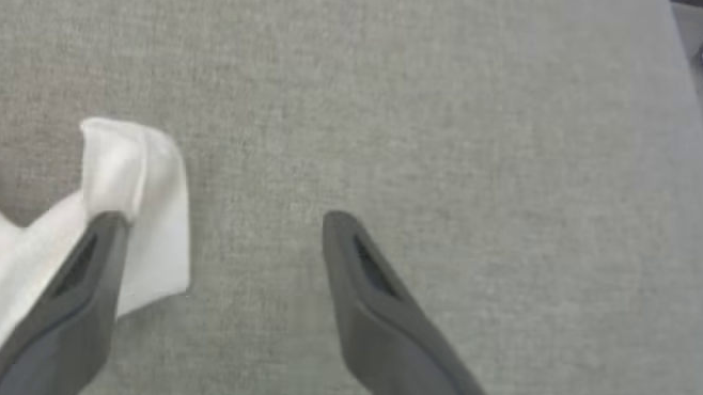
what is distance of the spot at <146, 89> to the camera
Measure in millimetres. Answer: Its depth is about 148 millimetres.
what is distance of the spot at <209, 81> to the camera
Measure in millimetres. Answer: Its depth is about 157 millimetres.
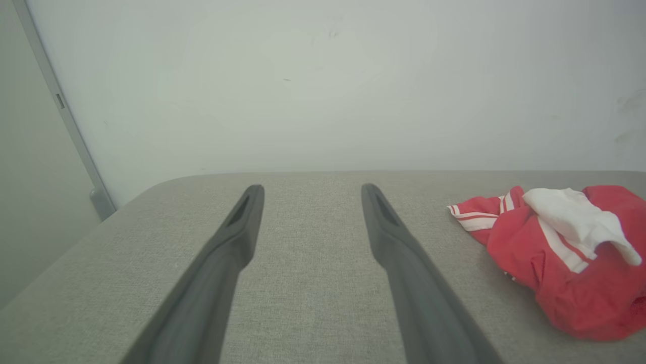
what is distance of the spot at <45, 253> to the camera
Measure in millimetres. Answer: Its depth is about 605 millimetres.
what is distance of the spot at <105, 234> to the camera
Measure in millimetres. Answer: Its depth is about 365 millimetres.
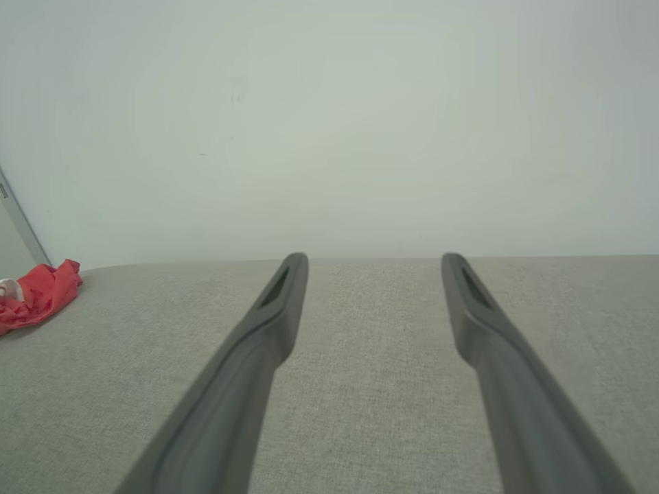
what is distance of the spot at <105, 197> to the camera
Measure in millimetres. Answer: Its depth is about 852 millimetres.
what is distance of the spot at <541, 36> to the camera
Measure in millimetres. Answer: Its depth is about 443 millimetres.
